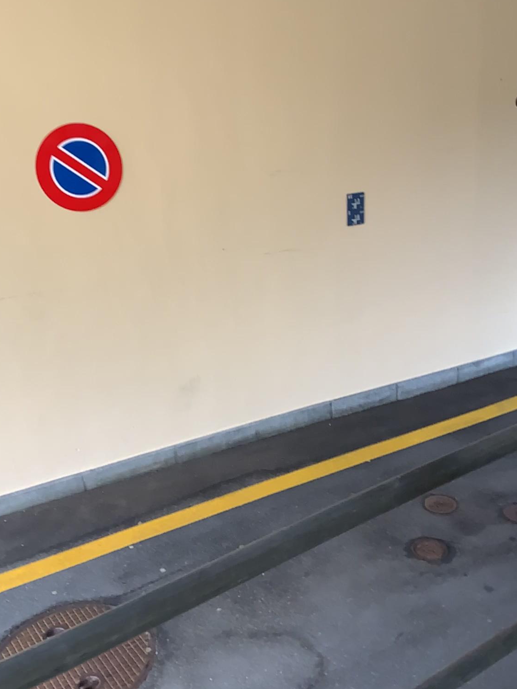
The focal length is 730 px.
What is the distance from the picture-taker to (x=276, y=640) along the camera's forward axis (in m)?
3.41

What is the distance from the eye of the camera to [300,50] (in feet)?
15.1

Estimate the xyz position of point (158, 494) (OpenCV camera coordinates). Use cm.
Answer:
(-64, 96, 470)

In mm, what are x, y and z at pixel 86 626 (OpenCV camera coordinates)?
(-207, 339, 889)

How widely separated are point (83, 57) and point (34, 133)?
501 mm

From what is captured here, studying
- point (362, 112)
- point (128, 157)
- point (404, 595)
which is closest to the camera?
point (404, 595)

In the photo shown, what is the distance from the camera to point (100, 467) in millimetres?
4813

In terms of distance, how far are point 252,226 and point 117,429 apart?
1.61m

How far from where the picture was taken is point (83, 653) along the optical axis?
85cm

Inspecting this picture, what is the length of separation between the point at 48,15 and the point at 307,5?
5.33 feet

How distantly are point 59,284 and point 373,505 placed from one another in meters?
3.57

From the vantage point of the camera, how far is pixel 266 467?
502cm

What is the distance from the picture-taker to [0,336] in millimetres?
4265

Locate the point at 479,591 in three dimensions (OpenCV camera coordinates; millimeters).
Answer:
(1088, 1213, 3624)

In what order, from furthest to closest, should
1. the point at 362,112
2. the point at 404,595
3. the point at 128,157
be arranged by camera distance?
the point at 362,112 → the point at 128,157 → the point at 404,595

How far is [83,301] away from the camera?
4.44 meters

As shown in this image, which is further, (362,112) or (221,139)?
(362,112)

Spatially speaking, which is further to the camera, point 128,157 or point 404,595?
point 128,157

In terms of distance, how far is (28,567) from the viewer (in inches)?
160

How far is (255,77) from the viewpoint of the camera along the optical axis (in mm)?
4527

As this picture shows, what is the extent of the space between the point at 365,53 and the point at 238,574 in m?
4.49

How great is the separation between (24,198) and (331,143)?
6.73ft
